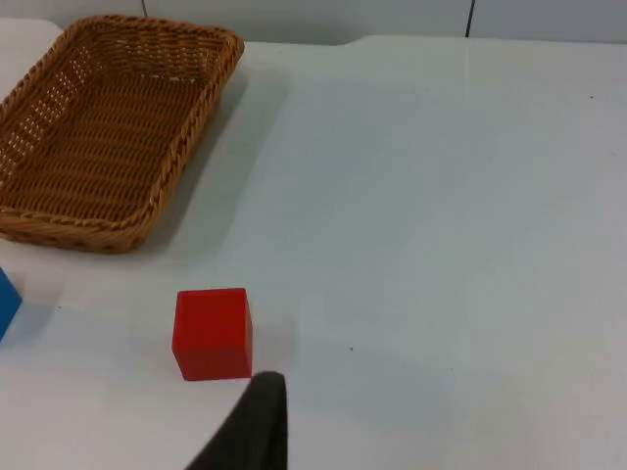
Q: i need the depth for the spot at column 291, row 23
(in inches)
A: About 29.2 inches from the camera.
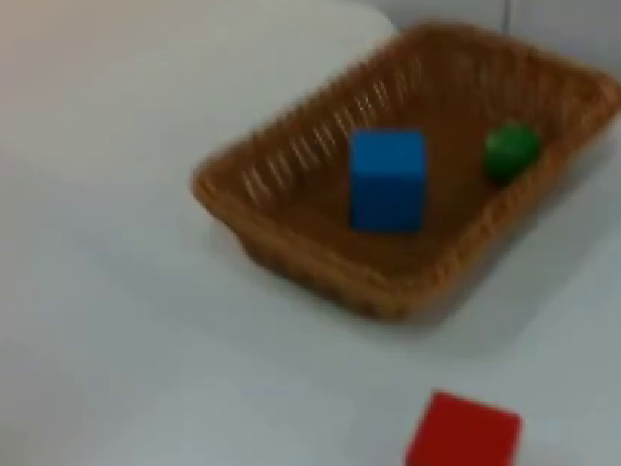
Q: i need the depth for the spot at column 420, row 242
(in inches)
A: About 24.4 inches from the camera.
